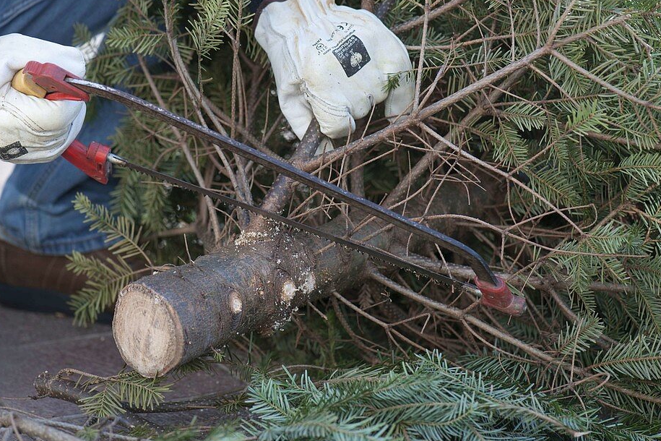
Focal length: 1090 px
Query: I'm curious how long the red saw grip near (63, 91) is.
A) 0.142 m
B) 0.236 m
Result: A
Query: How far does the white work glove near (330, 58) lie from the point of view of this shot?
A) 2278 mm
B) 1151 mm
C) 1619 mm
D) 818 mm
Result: B
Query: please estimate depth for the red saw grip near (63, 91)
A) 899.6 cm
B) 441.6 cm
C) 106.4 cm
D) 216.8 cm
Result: C
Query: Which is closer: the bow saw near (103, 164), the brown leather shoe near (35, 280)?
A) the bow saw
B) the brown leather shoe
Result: A
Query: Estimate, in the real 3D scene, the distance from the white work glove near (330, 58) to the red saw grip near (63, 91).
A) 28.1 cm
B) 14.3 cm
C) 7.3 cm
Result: A
